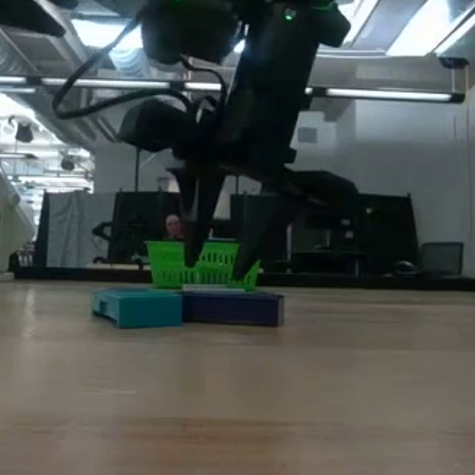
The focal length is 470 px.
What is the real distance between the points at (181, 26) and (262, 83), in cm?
7.5
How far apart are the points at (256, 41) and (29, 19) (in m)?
0.288
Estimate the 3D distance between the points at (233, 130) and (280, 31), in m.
0.080
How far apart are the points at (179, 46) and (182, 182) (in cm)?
10.5
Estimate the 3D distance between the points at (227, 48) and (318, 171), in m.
0.118
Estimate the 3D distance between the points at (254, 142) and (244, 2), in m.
0.112
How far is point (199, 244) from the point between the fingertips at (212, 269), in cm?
2.8
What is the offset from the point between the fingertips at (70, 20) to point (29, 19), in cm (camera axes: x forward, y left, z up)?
0.8, 4.5, 0.5
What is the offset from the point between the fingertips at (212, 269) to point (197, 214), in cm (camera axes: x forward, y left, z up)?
-2.9, 1.0, 4.2
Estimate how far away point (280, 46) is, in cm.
34.0
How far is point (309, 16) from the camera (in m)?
0.345
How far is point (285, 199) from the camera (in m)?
0.347
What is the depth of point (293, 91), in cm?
34.4
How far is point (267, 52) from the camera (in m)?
0.341
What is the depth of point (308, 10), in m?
0.344
